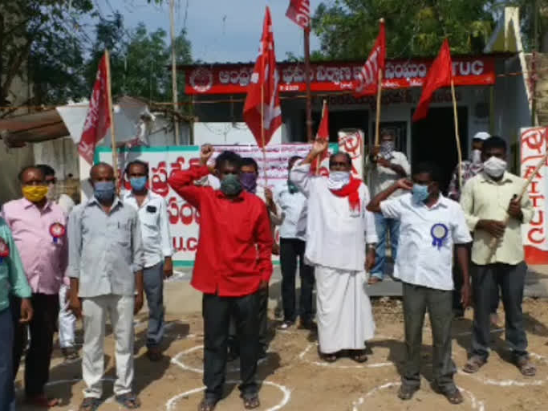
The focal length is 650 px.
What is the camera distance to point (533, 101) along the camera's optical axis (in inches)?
414

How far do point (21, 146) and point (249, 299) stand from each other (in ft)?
21.8

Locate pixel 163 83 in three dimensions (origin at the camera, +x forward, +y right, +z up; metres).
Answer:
(34.14, -5.86, 6.47)

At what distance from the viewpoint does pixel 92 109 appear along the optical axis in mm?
7587

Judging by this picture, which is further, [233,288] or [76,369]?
[76,369]

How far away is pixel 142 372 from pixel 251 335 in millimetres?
1367

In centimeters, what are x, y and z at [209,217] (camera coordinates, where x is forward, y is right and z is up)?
(462, -47, -8)

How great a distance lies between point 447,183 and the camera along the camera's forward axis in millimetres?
14583

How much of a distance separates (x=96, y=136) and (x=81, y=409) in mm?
3893

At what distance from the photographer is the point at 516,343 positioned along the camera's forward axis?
524 cm

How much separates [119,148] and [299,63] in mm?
4153

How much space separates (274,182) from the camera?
9523mm

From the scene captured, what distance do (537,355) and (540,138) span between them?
4321mm

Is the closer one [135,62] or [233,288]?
[233,288]

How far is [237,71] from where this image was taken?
1240cm

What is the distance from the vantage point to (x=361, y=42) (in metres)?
19.3

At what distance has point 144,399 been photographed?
4903mm

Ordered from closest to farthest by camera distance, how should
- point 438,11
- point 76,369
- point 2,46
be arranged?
1. point 76,369
2. point 2,46
3. point 438,11

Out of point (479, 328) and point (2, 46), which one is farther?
point (2, 46)

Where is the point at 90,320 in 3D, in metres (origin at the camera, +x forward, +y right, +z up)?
(4.65, -1.32, -0.83)

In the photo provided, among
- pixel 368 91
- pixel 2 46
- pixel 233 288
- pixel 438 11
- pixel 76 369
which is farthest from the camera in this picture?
pixel 438 11

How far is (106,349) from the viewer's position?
6.18 meters

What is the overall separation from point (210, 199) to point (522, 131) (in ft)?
20.0
